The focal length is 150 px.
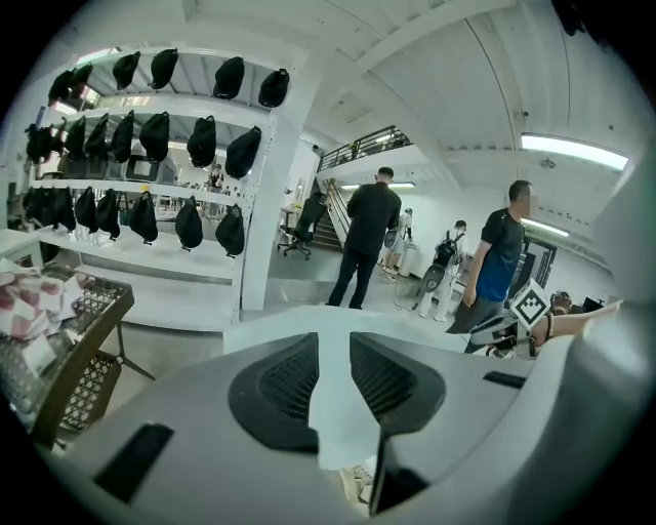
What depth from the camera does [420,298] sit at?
3.087 metres

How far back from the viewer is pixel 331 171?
16.815 feet

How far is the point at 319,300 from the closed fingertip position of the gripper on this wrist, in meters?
1.974

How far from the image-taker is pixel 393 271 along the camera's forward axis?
3.583 m

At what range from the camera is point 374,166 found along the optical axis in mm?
3513

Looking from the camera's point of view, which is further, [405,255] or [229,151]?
[405,255]

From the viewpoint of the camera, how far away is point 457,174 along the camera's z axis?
2.408m

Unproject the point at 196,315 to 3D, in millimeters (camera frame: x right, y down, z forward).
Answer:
(-1004, 412, 913)

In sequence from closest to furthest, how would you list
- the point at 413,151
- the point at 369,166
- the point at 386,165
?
1. the point at 413,151
2. the point at 386,165
3. the point at 369,166

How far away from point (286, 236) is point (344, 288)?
1.889 meters

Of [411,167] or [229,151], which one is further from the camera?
[411,167]

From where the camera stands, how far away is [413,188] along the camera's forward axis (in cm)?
375.6

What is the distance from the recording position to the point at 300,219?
93.38 inches

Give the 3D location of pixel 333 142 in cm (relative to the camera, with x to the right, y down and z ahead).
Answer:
(14.2, -502.9, 563.5)

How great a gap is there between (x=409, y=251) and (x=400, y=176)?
2.194 meters

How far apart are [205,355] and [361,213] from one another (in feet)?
5.750

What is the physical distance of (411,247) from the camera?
3.435m

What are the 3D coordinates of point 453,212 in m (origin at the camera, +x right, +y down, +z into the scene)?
(2.815, -1.092, 2.915)

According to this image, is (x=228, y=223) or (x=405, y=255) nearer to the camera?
(x=228, y=223)

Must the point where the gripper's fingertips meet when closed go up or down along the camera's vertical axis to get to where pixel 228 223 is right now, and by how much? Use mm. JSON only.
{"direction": "up", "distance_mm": 240}

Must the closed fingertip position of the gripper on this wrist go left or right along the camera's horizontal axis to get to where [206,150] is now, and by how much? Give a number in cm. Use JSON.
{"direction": "left", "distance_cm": 59.0}

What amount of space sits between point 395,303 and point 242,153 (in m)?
2.865

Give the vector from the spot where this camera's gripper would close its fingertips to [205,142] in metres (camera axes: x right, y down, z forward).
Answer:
(-0.576, -0.594, 0.376)

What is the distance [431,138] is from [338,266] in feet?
8.715

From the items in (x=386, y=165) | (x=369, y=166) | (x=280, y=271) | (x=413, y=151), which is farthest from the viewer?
(x=369, y=166)

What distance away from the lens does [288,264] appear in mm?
2210

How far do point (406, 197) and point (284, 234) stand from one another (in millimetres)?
3445
